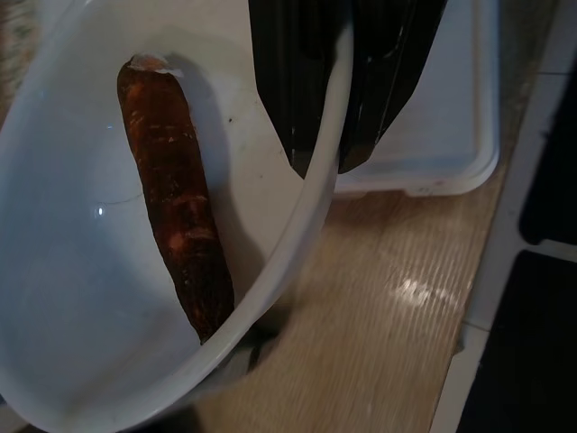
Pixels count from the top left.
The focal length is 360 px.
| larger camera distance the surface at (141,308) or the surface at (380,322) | The surface at (380,322) |
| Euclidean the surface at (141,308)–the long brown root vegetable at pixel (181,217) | 45 millimeters |
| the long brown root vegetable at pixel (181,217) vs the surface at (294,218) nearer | The surface at (294,218) |
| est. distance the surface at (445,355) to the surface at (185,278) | 137 millimeters |
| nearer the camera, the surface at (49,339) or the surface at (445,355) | The surface at (49,339) |
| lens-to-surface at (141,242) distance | 154 millimeters |
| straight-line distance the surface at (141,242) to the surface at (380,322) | 126 millimeters |
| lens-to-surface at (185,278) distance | 116 millimeters |
